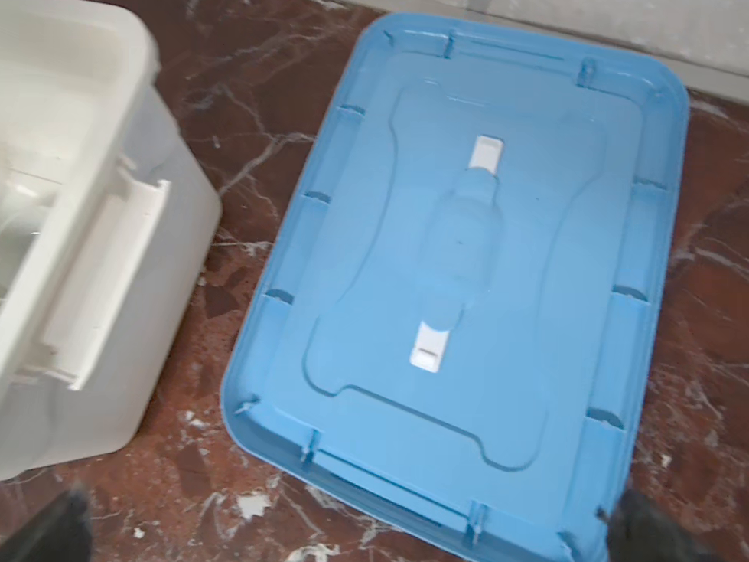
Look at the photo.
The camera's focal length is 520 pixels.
Determine whether the blue lid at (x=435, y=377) is positioned to the right of the gripper in the frame.
Yes.
how far is the blue lid in front of gripper along the direction its pointing
I need it in centimetres.
19.4 cm.
